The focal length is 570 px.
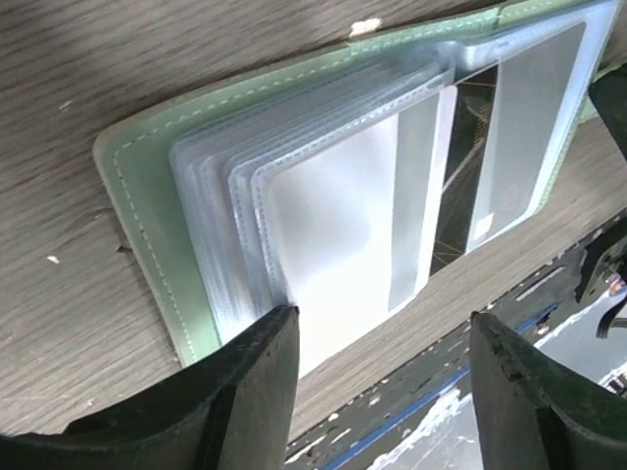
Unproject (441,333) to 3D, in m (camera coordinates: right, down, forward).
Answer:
(0.066, 0.050, 0.283)

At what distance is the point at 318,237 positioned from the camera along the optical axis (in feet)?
0.452

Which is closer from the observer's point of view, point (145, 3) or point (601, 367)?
point (145, 3)

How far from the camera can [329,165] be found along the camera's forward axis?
0.124m

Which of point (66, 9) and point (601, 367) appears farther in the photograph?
point (601, 367)

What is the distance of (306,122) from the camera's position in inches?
4.72

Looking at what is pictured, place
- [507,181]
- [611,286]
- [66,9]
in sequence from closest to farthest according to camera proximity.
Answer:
[66,9]
[507,181]
[611,286]

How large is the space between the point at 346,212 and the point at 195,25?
5.3cm

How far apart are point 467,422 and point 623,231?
199mm

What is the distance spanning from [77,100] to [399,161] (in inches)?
2.78

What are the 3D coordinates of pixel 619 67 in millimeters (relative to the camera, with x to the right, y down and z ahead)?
(111, -61, 192)

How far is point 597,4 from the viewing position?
153mm

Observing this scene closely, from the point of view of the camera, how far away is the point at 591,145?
233mm

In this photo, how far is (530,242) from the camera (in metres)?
0.268

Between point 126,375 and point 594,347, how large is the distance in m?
0.468

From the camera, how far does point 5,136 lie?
105mm

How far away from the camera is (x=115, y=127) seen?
114 millimetres

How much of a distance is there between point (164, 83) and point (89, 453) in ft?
0.266

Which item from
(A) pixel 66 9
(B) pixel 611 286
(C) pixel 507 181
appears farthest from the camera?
(B) pixel 611 286

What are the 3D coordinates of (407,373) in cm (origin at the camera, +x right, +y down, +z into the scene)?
(5.1, 7.4, 29.5)

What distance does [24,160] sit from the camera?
110 mm

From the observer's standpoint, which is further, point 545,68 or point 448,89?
point 545,68

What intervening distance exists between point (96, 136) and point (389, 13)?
6.9 cm
